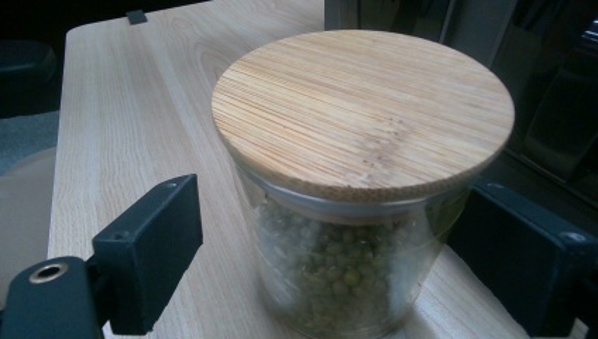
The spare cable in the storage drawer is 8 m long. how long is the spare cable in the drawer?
The spare cable is 8 m long.
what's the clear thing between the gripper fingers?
a glass jar
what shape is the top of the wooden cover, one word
round
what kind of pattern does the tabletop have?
light wood grain
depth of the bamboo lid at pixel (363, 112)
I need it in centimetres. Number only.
9
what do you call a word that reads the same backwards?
a palindrome
